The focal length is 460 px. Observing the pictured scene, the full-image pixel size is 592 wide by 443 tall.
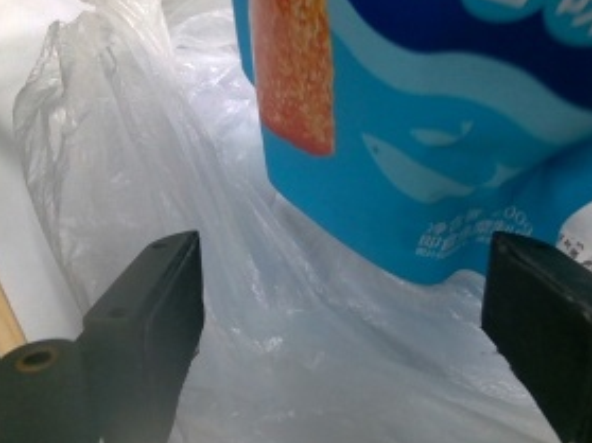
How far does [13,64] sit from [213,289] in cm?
23.6

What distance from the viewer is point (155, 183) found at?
8.23 inches

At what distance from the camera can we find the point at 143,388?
0.070 meters

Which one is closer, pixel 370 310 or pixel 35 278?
pixel 370 310

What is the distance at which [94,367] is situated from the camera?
0.067 metres

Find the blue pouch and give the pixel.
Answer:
(491,107)

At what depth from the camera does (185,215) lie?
7.72 inches

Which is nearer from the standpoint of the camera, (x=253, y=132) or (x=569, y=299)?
(x=569, y=299)

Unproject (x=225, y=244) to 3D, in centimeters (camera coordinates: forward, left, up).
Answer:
(18.3, 2.8, -0.9)

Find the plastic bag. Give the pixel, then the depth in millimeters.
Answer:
(172, 191), 205 millimeters

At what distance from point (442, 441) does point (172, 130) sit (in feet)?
0.580

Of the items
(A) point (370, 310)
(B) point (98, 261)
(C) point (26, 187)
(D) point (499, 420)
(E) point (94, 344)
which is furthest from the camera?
(C) point (26, 187)

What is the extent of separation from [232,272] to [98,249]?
62 millimetres

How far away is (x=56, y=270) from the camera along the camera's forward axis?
0.191m

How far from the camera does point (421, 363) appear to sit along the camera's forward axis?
0.474ft

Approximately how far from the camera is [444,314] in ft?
0.504

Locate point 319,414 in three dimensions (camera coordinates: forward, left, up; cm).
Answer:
(13.9, -0.7, -5.9)

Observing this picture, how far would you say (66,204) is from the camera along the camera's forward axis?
0.209m

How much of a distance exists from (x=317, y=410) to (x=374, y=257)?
5.4cm
